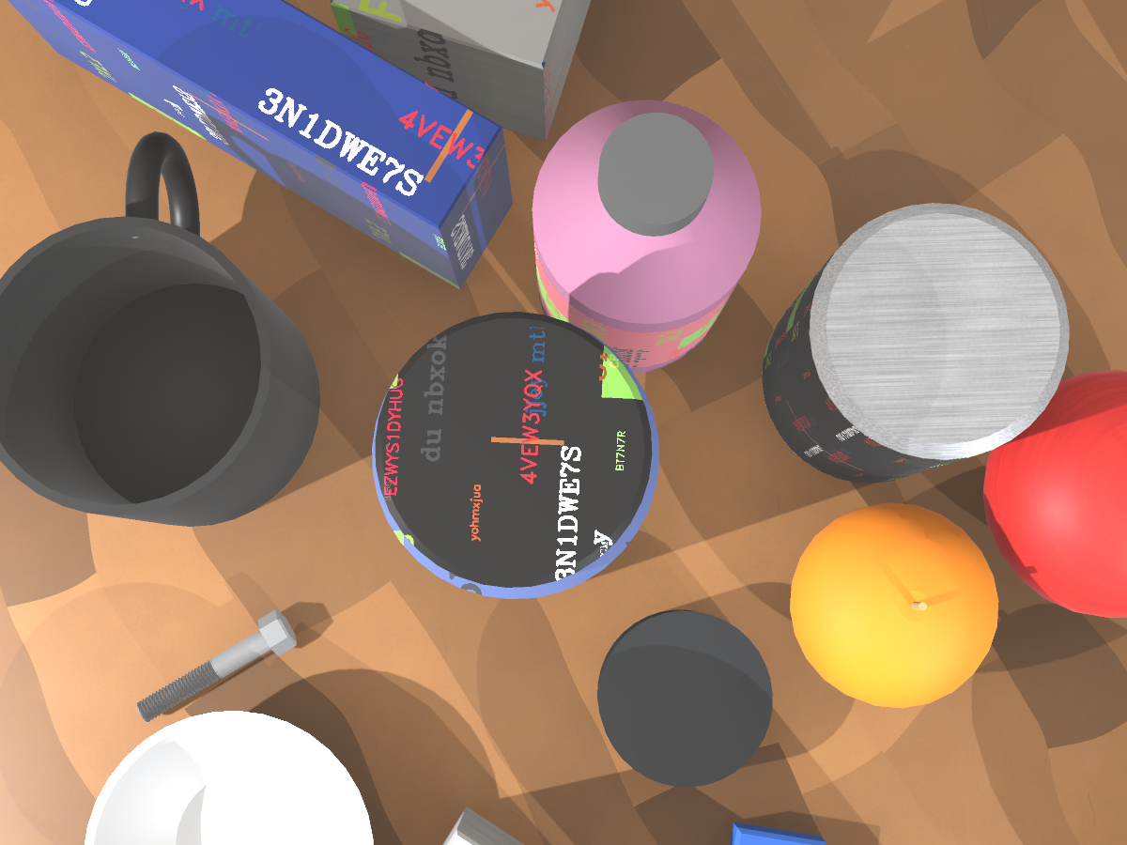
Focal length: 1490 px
### At what distance from the camera does the mug located at 150,365 appear in millimetres? Number only.
526

### The cap located at 685,698 is how far from the can located at 917,345 in millimetres? Number only.
149

### Please report the distance between the lens and the can located at 917,345. Answer in millimetres. Number only.
419

### Not the pixel distance, the real one: how far is the spot at pixel 322,205 from the spot at pixel 76,333 in millimetres? Number only.
95

### How far away does the jar located at 515,455 sit from the point where this was shot in millimetres? Number only.
373

### What's the 3D distance the spot at pixel 170,512 to the mug located at 150,365 in millimetres? Number only.
92

### hey which is further back, the spot at pixel 170,512 or the spot at pixel 387,550
spot at pixel 387,550

### How far away from the viewer does the cap located at 685,698 sit in millimetres? Number only.
496

